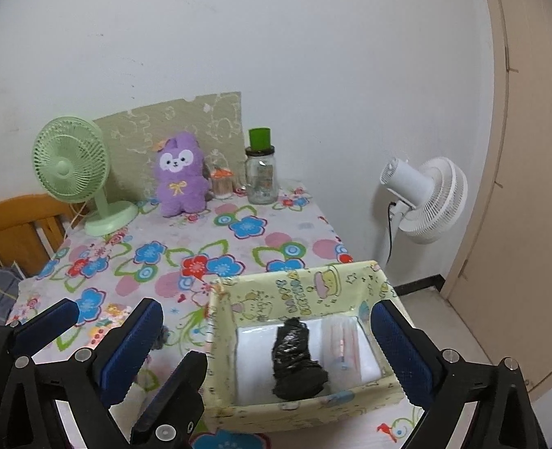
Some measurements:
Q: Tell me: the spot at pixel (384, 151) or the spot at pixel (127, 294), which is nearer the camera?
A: spot at pixel (127, 294)
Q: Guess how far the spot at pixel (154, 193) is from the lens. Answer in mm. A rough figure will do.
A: 721
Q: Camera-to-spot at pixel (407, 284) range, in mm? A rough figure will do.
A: 1202
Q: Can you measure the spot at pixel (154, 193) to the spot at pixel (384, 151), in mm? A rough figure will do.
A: 772
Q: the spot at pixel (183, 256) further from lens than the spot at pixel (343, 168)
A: No
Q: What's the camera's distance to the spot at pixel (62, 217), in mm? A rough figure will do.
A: 660
